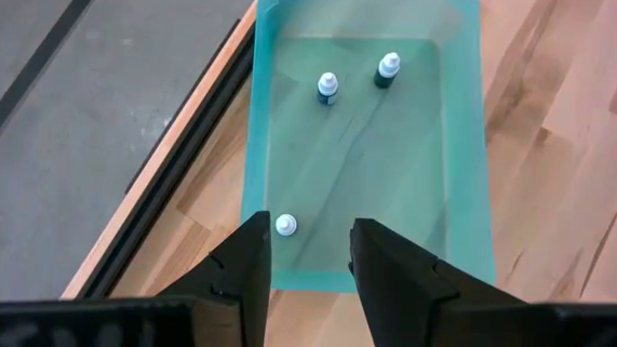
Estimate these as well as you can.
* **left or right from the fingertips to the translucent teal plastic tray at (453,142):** Right.
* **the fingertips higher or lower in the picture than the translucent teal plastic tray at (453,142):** Lower.
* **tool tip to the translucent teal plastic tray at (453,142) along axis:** 0.220 metres.
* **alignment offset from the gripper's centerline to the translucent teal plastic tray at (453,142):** Right by 0.149 metres, down by 0.034 metres.
